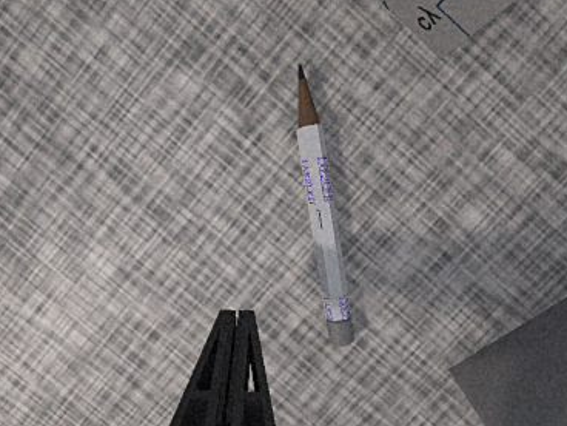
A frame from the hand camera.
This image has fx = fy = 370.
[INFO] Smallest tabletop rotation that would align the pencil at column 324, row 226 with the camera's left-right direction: 81 deg
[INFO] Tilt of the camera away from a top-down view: 4 deg
